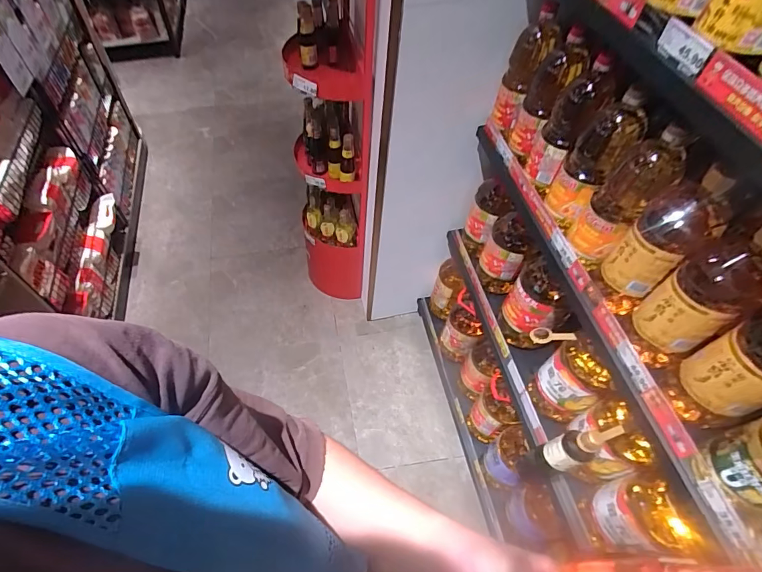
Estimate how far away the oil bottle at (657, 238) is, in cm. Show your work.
Endpoints: (600, 290), (732, 176)
Real size ≈ 29.4 cm
Size in the image = √((732 - 600)² + (290 - 176)²) = 174 px
Focal length ≈ 400 px
Distance from the camera = focal length · real size / size in the image = 400 · 29.4 / 174 = 67.6 cm
